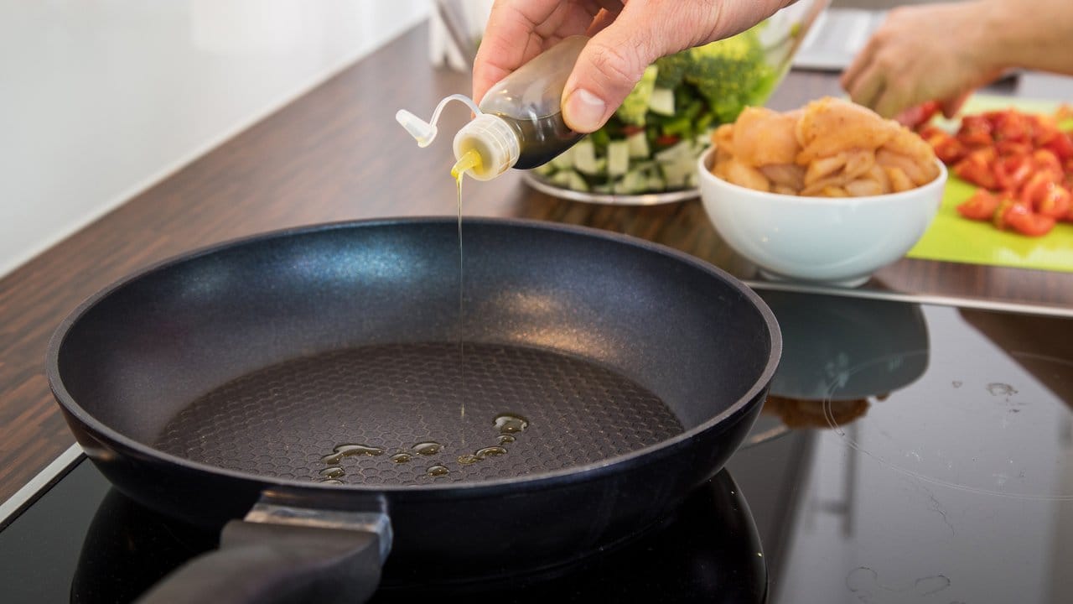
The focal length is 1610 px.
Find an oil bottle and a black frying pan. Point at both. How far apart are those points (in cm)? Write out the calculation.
Oil bottle: pixel (510, 117), depth ≈ 68.4 cm
Black frying pan: pixel (396, 381), depth ≈ 73.5 cm
Difference across the image ≈ 12.6 cm
Depth difference = 73.5 − 68.4 = 5.1 cm
Distance = √(difference across the image² + depth difference²) = √(12.6² + 5.1²) = 13.6 cm
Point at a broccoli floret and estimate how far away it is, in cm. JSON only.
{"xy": [730, 73], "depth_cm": 93.7}
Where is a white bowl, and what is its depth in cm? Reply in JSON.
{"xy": [818, 226], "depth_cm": 82.7}
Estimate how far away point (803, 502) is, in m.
0.67
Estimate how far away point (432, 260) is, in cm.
78.3
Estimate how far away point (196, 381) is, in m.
0.72
